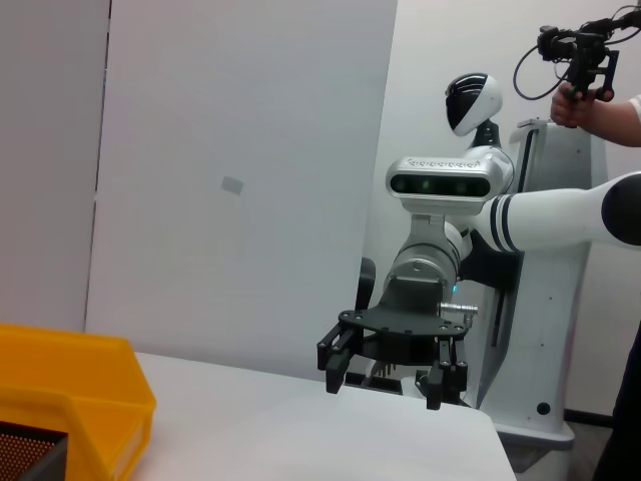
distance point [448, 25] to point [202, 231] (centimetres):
202.1
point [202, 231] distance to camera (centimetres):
91.4
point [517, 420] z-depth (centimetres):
214.3
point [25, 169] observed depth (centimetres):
72.0
